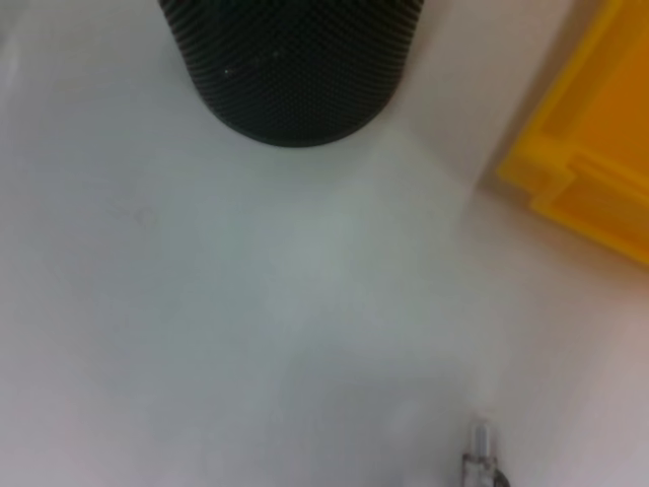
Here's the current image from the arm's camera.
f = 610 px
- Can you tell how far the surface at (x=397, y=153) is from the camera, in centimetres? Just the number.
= 21.6
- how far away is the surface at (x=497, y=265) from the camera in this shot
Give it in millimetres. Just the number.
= 209
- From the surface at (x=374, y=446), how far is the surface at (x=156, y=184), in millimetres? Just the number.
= 114
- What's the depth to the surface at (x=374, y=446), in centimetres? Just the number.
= 19.7
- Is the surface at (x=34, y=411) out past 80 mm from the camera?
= yes
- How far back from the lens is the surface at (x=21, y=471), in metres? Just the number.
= 0.193
